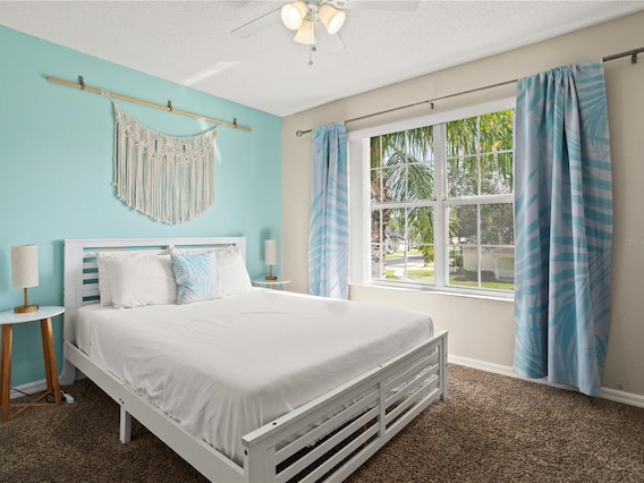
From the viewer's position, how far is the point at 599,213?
2616mm

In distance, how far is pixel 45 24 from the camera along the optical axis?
8.26ft

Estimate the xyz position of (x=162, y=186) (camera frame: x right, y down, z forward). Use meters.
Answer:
(-1.48, -0.51, 3.44)

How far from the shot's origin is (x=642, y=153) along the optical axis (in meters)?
2.54

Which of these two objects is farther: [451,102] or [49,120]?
[451,102]

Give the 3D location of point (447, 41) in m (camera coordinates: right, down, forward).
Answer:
(0.93, -1.49, 2.86)

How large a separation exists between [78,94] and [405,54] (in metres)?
2.61

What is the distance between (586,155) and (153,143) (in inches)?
135

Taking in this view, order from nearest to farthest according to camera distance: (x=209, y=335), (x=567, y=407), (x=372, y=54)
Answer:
(x=209, y=335)
(x=567, y=407)
(x=372, y=54)

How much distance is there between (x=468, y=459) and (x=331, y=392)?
873 millimetres

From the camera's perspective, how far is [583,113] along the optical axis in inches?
104

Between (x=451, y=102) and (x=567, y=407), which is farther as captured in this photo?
(x=451, y=102)

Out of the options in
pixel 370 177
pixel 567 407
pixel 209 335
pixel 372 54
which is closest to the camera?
pixel 209 335

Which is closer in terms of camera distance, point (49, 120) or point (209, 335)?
point (209, 335)

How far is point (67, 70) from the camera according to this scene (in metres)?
2.83

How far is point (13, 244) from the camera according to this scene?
8.41 ft

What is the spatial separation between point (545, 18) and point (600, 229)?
147cm

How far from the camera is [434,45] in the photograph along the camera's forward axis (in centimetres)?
292

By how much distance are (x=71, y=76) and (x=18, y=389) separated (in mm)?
2370

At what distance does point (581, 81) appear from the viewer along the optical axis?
265 cm

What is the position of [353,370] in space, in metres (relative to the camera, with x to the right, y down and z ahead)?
(0.15, 0.63, 1.85)

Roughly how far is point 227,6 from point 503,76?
2.16 meters

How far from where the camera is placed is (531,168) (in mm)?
2806
